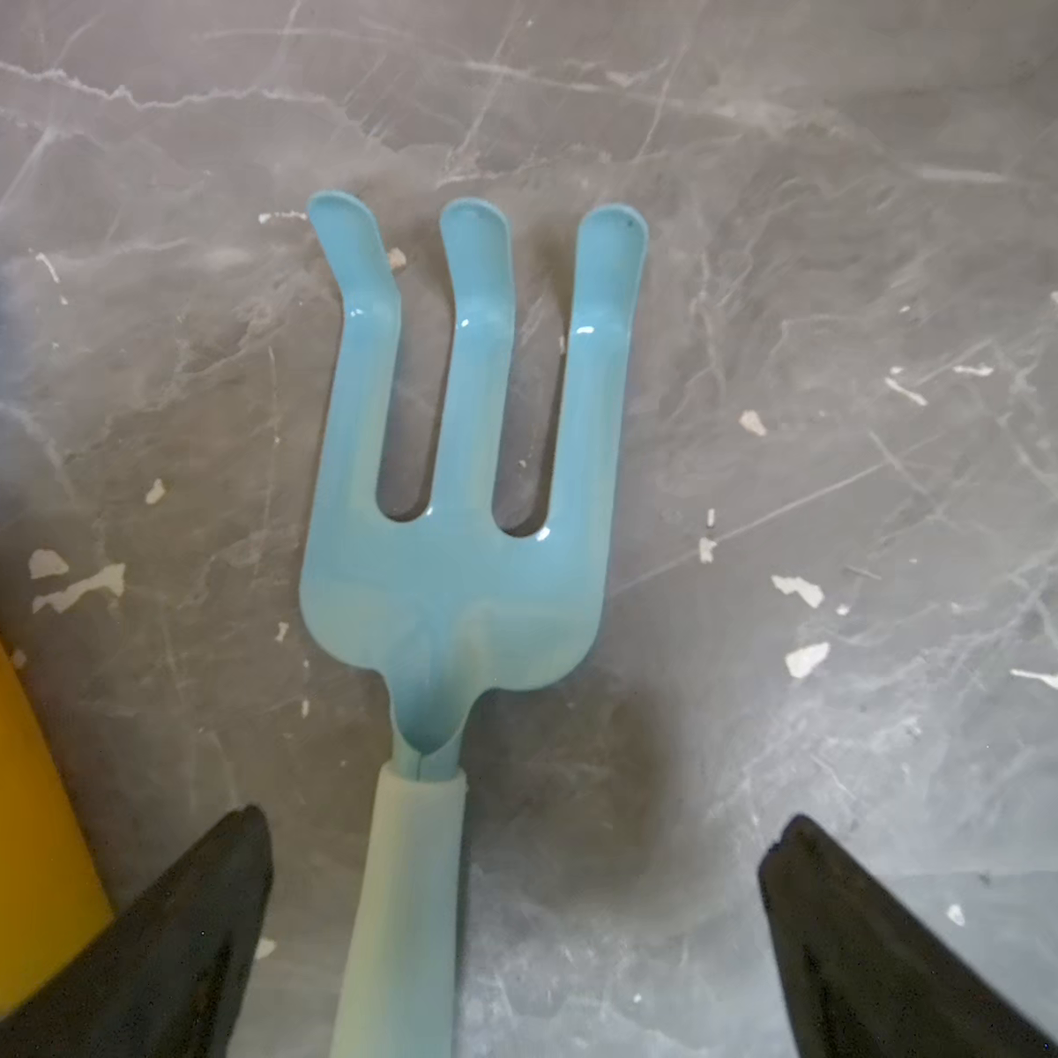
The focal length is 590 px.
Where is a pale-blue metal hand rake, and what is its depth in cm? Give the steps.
Pixel: (461, 607)
Endpoints: (307, 624), (596, 631)
Apparent span = sqrt((596 - 307)^2 + (631 - 624)^2) = 289 px
Actual span: about 6.4 cm
Distance from the camera = focal length * actual span / apparent span = 590 * 6.4 / 289 = 13.1 cm
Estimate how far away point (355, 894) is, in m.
0.127
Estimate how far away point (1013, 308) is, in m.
0.129
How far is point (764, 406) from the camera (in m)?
0.131
